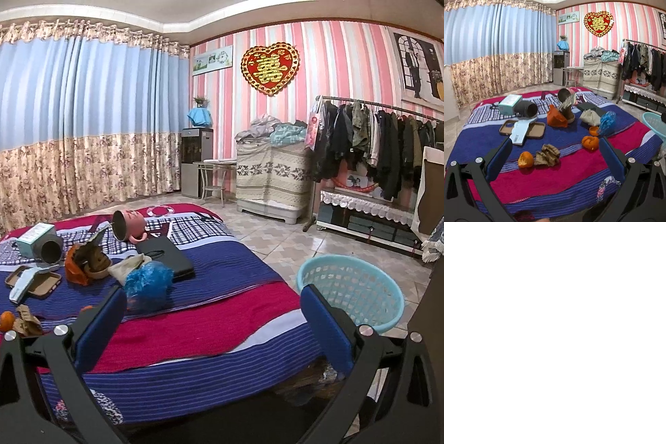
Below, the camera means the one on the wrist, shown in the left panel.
Input: More than 1000 mm between the camera and the light blue basket near (350, 296)?
Output: nope
Input: I'm trying to tell which is farther from the camera, the black case near (166, 256) or pixel (254, 188). Answer in a sentence.
Output: The farther one is pixel (254, 188).
Input: Work out how much farther pixel (272, 143) lies from the camera than the pink mug near (130, 224) does. Answer in mm. Tell me briefly.
Output: Estimated 1478 mm.
Input: Depth of the blue plastic bag near (149, 282) from the viewer? Answer in mm. Answer in a sentence.
Output: It's roughly 269 mm from the lens.
Input: What distance separates pixel (68, 222) from the camera? Answer in mm. Answer in a sentence.
Output: It's about 537 mm away.
Input: Camera distance of pixel (111, 210)? Answer in mm. Answer in a sentence.
Output: I'd estimate 2388 mm.
